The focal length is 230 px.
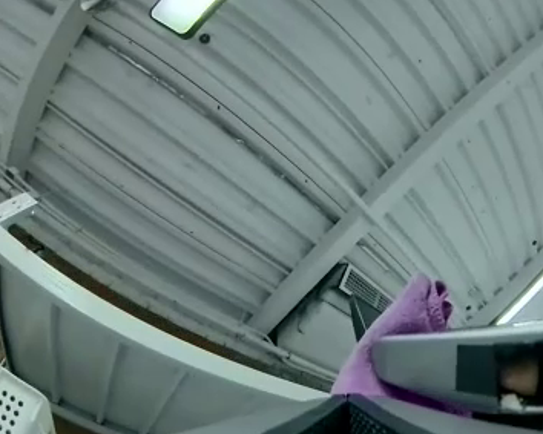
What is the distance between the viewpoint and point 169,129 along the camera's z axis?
1326 mm

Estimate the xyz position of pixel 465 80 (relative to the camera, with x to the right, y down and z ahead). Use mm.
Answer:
(1140, -989, 1134)

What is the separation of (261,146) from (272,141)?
6.3 cm

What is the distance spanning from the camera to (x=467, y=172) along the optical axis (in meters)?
1.310

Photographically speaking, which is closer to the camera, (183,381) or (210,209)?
(183,381)

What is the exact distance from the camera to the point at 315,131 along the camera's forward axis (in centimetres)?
131.4

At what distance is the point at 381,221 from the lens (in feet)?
3.974

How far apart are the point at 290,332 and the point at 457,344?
1.507 m

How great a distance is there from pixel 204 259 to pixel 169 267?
257 millimetres

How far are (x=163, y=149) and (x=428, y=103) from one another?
5.111 feet

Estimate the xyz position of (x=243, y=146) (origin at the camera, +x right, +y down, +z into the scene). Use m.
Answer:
(-0.162, -0.390, 1.351)

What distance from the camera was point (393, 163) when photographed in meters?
1.338

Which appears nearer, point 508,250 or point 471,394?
point 471,394

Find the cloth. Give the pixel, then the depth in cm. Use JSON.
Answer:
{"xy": [405, 324], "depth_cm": 10.0}

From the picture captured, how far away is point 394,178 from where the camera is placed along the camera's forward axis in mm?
1181

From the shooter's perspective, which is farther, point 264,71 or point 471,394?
point 264,71

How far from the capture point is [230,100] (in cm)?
127.6

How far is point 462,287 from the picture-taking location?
1609 millimetres
